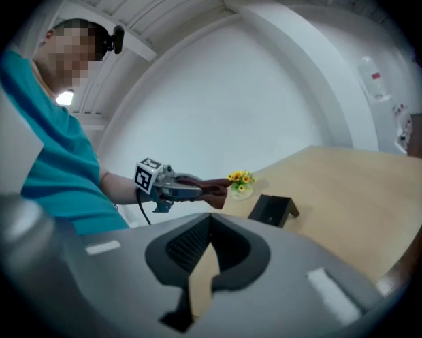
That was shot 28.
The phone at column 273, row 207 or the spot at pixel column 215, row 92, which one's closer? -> phone at column 273, row 207
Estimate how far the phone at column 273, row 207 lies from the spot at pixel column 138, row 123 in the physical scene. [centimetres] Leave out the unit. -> 169.6
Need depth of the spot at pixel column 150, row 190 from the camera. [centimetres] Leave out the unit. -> 25.6
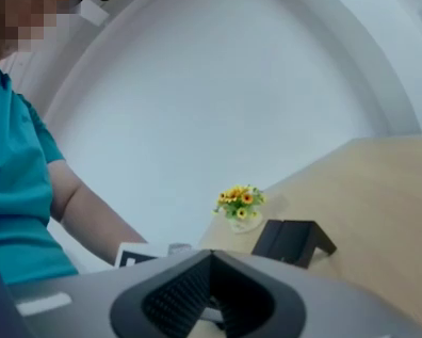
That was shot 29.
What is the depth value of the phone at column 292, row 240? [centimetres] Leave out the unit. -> 23.3
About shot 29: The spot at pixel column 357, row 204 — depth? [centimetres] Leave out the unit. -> 30.9
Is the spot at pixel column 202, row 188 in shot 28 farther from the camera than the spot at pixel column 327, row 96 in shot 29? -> no
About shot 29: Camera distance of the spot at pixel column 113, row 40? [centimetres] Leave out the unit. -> 106.5
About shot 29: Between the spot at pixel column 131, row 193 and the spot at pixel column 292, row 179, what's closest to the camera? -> spot at pixel column 292, row 179
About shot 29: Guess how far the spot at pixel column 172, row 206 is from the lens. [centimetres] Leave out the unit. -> 109.0
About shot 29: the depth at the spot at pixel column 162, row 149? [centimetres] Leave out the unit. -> 105.6
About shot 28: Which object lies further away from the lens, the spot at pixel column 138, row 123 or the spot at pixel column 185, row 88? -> spot at pixel column 138, row 123
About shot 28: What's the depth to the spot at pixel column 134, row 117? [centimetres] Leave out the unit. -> 119.8
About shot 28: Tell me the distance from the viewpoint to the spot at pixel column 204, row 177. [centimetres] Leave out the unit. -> 108.8
